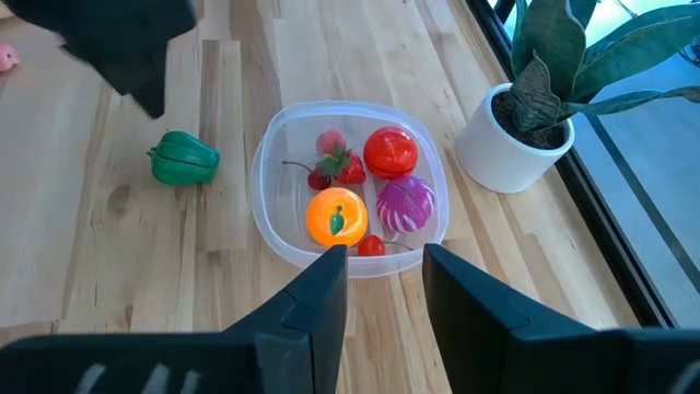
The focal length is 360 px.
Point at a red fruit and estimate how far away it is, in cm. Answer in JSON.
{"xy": [331, 137], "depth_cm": 36.9}
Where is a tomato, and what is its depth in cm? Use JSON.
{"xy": [370, 247], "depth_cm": 30.5}
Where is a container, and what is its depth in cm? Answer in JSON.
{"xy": [280, 192], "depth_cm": 35.0}
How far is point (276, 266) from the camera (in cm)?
31.2
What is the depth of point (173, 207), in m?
0.321
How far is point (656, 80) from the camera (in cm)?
212.6
